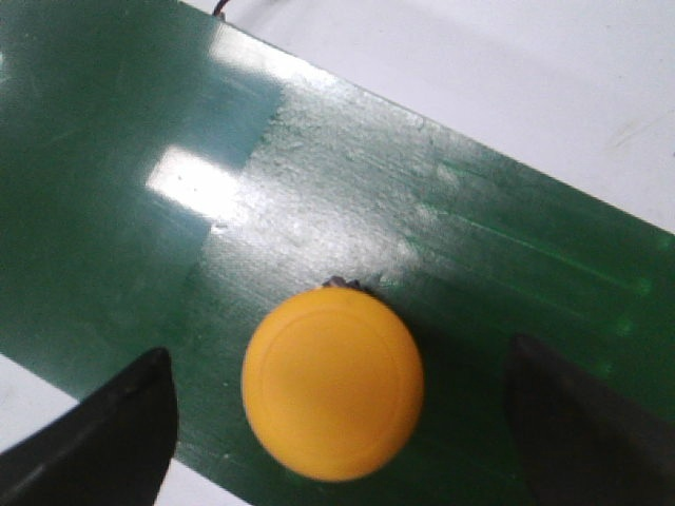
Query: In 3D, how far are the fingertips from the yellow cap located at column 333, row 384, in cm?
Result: 0.8
